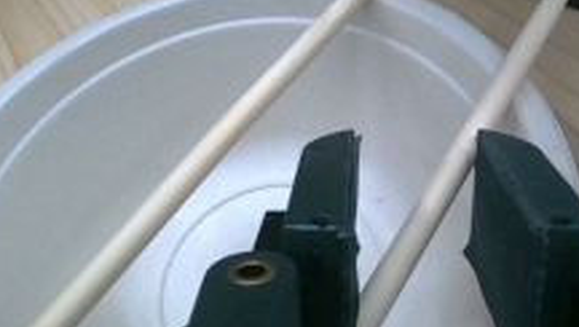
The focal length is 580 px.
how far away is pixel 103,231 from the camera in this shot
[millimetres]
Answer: 161 mm
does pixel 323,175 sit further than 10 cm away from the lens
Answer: no
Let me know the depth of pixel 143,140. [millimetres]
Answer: 163 mm
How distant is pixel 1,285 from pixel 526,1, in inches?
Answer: 6.9 in
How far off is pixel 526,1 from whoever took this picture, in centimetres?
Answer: 19.3 cm
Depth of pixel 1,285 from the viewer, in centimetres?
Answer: 13.9 cm
